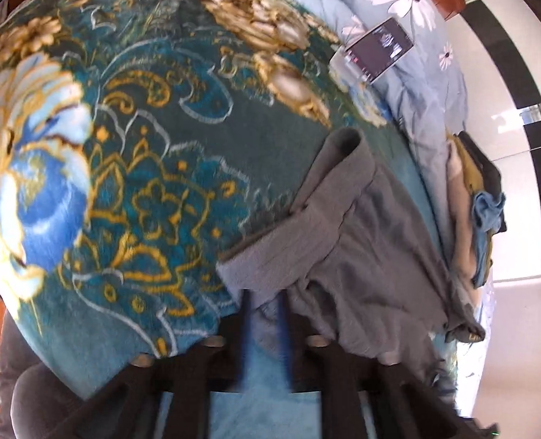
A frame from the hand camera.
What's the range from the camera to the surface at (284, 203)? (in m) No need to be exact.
0.21 metres
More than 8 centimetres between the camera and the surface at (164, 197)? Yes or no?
yes
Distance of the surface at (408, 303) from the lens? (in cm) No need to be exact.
30 centimetres
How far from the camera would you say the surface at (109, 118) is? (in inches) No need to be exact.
5 inches
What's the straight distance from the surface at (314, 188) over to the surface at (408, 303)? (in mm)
246 millimetres
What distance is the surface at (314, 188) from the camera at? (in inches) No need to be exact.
9 inches
